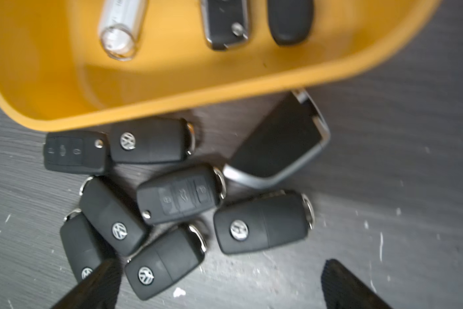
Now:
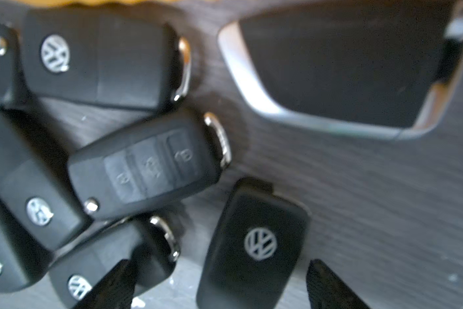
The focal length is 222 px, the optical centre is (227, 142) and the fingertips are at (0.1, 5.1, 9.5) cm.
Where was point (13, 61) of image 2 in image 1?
[105, 149]
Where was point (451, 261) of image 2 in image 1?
[361, 214]
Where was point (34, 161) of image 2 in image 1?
[116, 201]
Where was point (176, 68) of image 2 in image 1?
[187, 137]
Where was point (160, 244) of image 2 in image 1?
[194, 241]
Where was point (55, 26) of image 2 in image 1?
[126, 128]
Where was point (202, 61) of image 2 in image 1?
[201, 130]
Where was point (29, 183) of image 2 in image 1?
[113, 215]
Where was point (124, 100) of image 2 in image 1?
[162, 158]
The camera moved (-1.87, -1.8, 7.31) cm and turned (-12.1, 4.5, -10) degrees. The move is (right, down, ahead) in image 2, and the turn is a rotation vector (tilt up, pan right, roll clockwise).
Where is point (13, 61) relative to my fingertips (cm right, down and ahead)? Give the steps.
Same point in image 1: (105, 149)
Lens distortion: small
Corrected for the turn = (105, 149) rotated by (12.1, -4.5, 10) degrees = (82, 76)
Shift in x = 82 - 13 = 69 px
Pixels from centre = 82 - 227 = -145 px
Depth = (focal length · move right - pixels from centre · move ahead) / shift = (222 · (-1.87) - (-145) · 7.31) / 69 = (-415.14 - (-1059.95)) / 69 = 644.81 / 69 = 9.3 cm
Right of the camera ≈ -9.1 cm
Down from the camera ≈ -3.2 cm
Offset = (right, down, depth) - fingertips = (-9.1, -3.2, 9.3) - (0.1, 5.1, 9.5) = (-9.2, -8.3, -0.2) cm
Would closing now pinch that exact spot? no
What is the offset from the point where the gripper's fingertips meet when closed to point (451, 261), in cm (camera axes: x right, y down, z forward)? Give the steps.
Same point in image 1: (361, 214)
Lens distortion: small
Corrected for the turn = (361, 214) rotated by (12.1, -4.5, 10) degrees = (323, 182)
Shift in x = 323 - 451 = -128 px
Pixels from centre = 323 - 227 = 96 px
Depth = (focal length · move right - pixels from centre · move ahead) / shift = (222 · (-1.87) - 96 · 7.31) / (-128) = (-415.14 - 701.76) / (-128) = -1116.9 / (-128) = 8.7 cm
Right of the camera ≈ 8.8 cm
Down from the camera ≈ 4.4 cm
Offset = (right, down, depth) - fingertips = (8.8, 4.4, 8.7) - (0.1, 5.1, 9.5) = (8.7, -0.7, -0.8) cm
Would closing now pinch that exact spot? no
